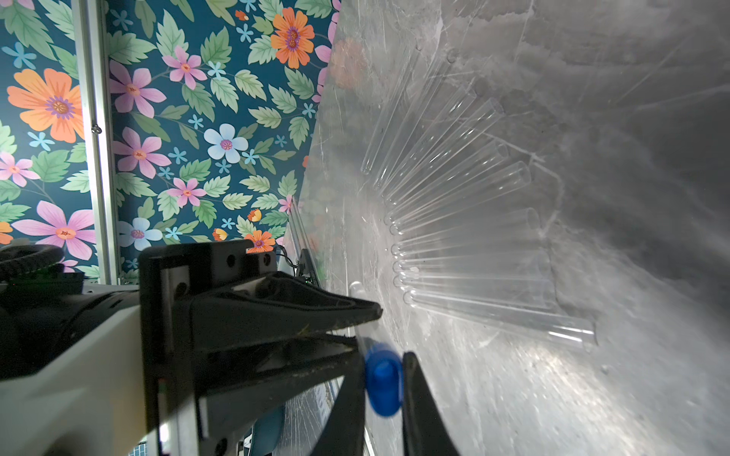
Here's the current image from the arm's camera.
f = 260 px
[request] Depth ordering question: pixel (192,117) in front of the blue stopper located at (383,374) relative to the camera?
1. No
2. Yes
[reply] 1
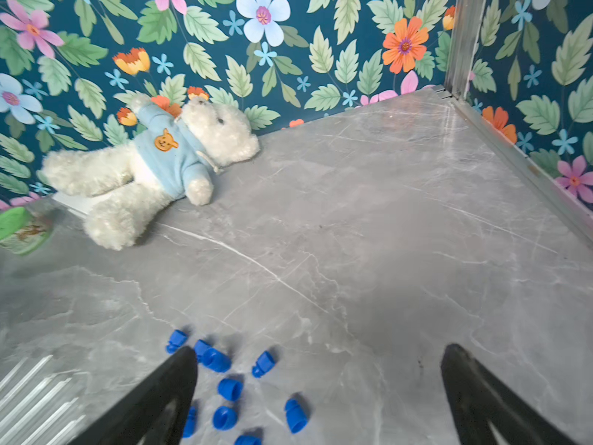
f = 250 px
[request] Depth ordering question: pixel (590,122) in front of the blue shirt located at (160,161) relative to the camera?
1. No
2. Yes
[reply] 2
